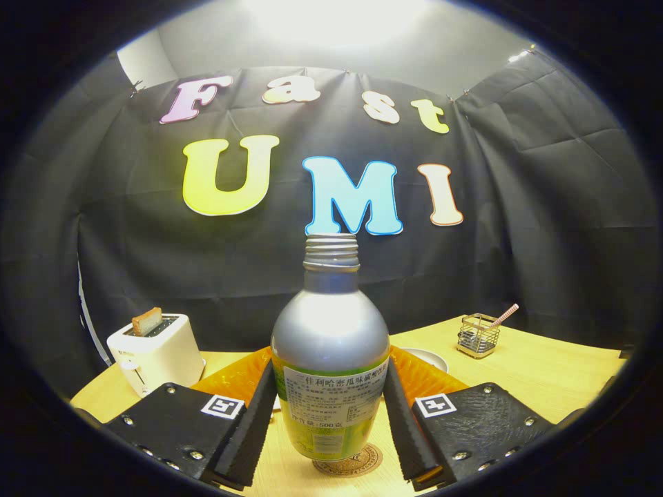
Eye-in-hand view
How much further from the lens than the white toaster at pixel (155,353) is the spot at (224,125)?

Around 36.1 centimetres

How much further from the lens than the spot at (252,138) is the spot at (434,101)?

Around 28.2 centimetres

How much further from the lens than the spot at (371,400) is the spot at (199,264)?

Around 44.9 centimetres

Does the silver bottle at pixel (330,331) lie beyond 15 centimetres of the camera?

No

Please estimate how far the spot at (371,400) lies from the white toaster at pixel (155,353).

Around 33.1 centimetres

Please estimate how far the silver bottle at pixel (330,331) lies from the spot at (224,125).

Around 80.1 centimetres

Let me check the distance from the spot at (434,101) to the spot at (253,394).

Around 143.6 centimetres

